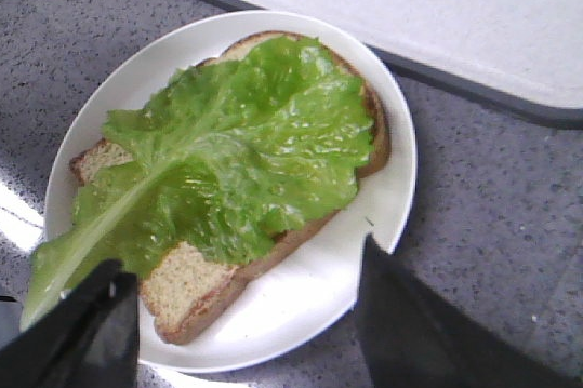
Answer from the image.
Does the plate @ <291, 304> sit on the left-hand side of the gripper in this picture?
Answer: nope
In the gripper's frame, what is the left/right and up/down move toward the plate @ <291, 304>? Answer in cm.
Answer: right 2.1 centimetres, then down 7.0 centimetres
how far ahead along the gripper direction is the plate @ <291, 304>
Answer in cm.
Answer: approximately 9.1 centimetres
